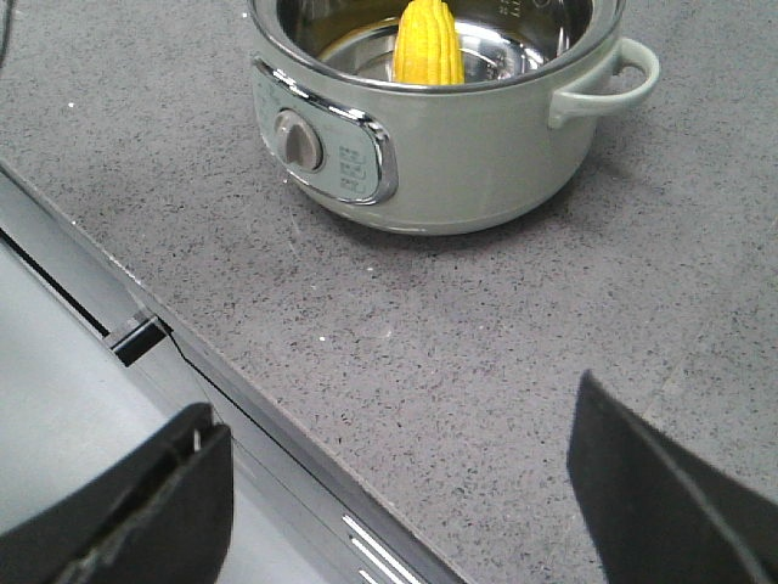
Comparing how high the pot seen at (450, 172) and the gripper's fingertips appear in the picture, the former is higher.
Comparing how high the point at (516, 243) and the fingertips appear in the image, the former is higher.
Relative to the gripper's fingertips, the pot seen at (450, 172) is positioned 0.034 m to the right, 0.005 m up and 0.257 m forward.
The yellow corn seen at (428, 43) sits 0.351 m from the gripper's fingertips.
